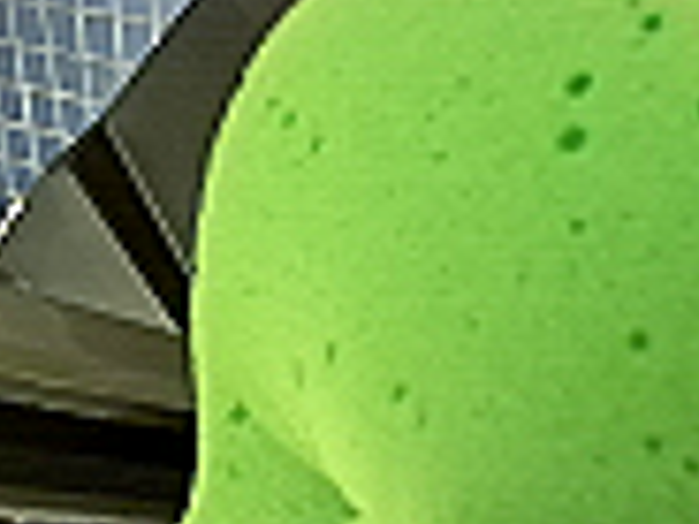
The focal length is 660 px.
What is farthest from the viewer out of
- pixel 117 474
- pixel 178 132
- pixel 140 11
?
pixel 140 11

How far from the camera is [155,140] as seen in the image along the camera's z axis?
481 mm

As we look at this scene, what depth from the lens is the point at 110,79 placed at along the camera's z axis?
76.6 cm

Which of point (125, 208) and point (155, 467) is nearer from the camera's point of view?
point (155, 467)

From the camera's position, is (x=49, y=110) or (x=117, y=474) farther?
(x=49, y=110)

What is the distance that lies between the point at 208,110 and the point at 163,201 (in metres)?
0.086

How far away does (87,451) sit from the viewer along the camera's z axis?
9.33 inches

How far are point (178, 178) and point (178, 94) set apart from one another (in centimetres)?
5.8

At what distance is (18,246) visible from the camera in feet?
1.741

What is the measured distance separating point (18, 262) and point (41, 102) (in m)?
0.367

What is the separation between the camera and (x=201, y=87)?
0.441 meters

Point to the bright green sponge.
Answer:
(550, 269)

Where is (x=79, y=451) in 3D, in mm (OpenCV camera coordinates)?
(-96, 68, 235)

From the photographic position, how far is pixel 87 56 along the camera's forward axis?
0.765 meters

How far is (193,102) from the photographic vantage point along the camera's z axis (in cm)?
44.9

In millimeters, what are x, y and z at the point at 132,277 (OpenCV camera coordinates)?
(-155, 11, 476)

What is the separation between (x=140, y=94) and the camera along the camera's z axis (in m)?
0.479

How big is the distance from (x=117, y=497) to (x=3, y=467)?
0.129ft
